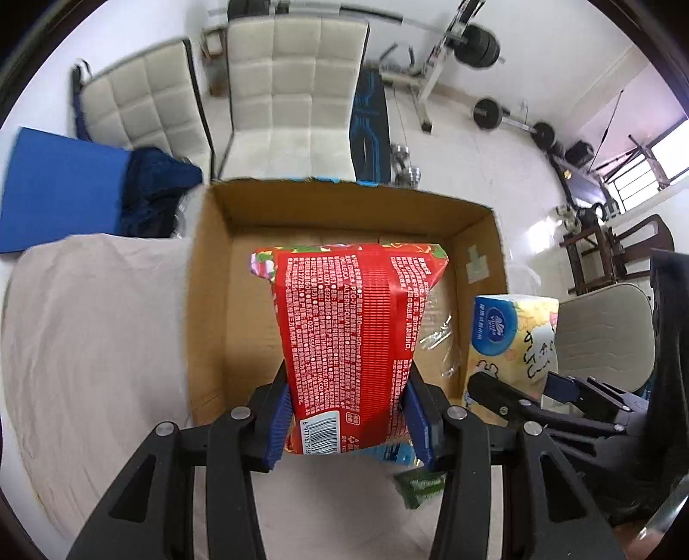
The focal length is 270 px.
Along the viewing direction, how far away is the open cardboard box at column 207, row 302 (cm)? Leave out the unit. 22.1
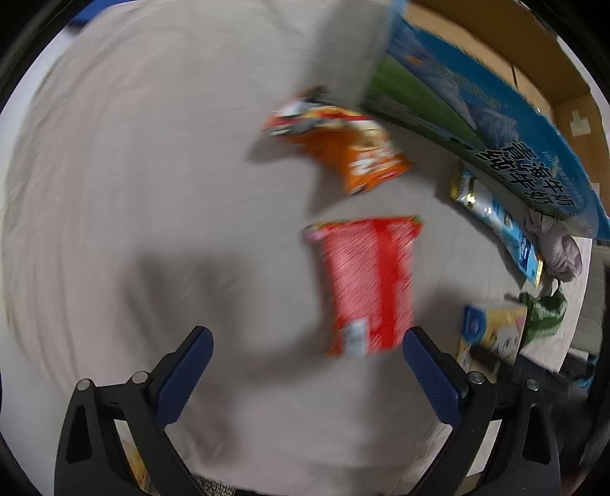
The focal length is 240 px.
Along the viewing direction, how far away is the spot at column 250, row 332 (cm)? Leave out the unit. 11.7
